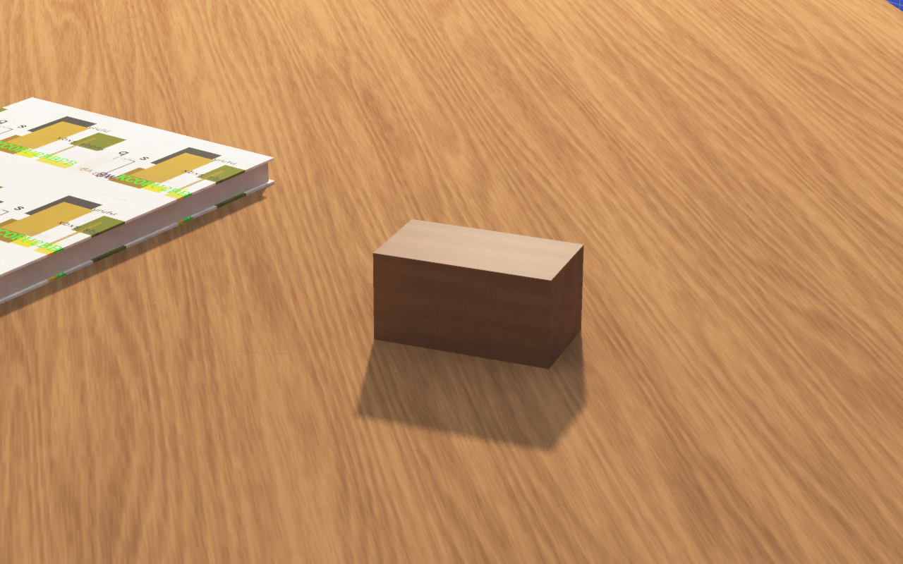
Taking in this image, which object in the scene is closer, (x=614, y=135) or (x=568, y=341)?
(x=568, y=341)

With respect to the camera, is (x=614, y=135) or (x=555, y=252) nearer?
(x=555, y=252)

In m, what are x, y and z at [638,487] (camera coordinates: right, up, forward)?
(0.057, -0.062, 0.625)

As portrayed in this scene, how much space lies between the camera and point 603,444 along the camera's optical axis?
0.651 metres

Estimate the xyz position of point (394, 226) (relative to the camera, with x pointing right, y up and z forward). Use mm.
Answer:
(-23, 22, 823)

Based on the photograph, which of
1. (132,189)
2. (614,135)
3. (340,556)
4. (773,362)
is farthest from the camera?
(614,135)

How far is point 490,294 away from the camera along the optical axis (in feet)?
2.295

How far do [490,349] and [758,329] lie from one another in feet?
0.324

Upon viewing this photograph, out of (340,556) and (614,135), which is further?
(614,135)

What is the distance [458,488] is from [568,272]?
0.113 m

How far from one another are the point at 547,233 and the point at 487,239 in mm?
98

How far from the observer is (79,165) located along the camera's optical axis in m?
0.855

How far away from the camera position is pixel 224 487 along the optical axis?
624mm

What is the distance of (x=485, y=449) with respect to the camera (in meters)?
0.647

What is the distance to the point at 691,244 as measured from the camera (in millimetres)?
807

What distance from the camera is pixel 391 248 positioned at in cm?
71.5

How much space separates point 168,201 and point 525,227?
0.142 m

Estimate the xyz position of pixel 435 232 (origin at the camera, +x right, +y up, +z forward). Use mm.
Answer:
(-6, 18, 729)

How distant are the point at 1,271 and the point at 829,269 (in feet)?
1.012

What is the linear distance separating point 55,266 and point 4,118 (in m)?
0.161

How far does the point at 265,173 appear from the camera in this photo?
2.837ft

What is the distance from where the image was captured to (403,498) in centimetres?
61.8

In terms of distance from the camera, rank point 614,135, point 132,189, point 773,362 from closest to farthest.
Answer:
1. point 773,362
2. point 132,189
3. point 614,135
